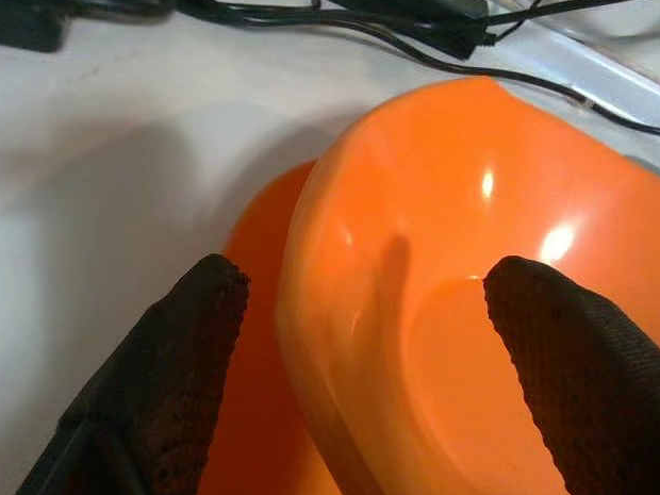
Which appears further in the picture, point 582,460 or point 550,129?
point 550,129

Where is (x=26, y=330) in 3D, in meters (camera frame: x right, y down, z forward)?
(-0.090, 0.025, 0.126)

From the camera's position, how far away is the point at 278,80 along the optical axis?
242 mm

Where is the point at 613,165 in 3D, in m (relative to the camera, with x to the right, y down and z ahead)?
(0.115, -0.033, 0.173)

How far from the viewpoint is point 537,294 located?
8.4cm

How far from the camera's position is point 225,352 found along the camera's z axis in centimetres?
8.4

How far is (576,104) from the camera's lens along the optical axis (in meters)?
0.370

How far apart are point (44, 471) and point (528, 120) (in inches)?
6.85

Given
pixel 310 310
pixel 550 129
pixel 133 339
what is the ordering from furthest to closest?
pixel 550 129, pixel 310 310, pixel 133 339

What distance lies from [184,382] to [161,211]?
0.114 meters

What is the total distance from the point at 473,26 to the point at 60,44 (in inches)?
10.96

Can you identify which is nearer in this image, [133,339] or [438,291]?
[133,339]

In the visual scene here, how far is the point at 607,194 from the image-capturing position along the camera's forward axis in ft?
0.574

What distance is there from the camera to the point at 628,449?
59mm

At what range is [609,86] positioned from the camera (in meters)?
0.369

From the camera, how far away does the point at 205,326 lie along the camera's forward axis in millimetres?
75

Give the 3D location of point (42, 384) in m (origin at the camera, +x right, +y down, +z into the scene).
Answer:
(-0.080, 0.038, 0.119)

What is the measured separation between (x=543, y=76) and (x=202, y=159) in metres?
0.317

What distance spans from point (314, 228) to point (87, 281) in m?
0.090

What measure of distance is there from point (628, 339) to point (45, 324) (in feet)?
0.481

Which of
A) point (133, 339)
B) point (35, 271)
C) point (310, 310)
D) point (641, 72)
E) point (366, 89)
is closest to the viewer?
point (133, 339)

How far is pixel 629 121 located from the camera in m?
0.373

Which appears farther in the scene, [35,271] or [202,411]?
[35,271]
